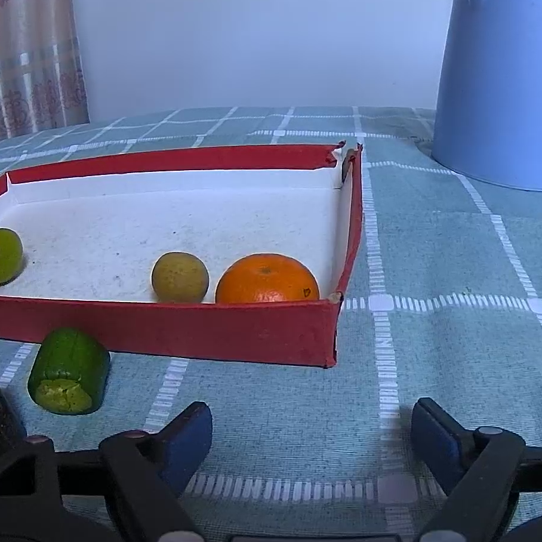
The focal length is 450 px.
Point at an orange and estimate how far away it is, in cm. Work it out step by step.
Position in the image: (259, 277)
Opposite edges: (220, 279), (313, 275)
Size in pixels = √((313 − 220)² + (279 − 275)²) = 93 px
Actual size ≈ 4.0 cm
Distance from the camera = focal length × actual size ÷ size in pixels = 450 × 4.0 ÷ 93 = 19.4 cm
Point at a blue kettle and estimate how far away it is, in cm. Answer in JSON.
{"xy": [511, 75], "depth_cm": 31.6}
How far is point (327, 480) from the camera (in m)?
0.144
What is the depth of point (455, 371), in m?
0.184
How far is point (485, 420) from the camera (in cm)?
16.1
